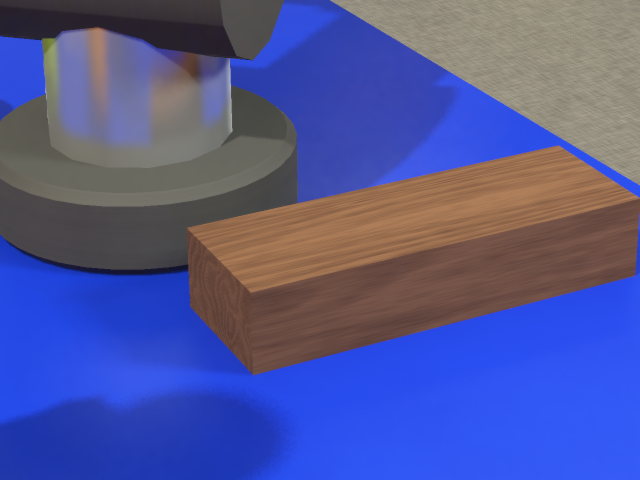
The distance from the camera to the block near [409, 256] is 66.9cm.
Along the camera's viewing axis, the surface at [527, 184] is 72.1cm out.
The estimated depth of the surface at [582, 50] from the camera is 309.8cm.
